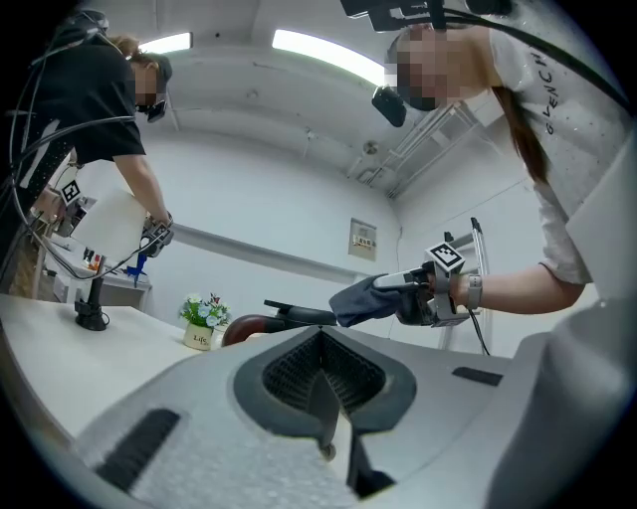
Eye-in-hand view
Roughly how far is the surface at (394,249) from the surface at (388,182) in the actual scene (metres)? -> roughly 1.24 metres
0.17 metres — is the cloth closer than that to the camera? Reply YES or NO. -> NO
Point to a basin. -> can't see any basin
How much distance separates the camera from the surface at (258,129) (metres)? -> roughly 1.81 metres
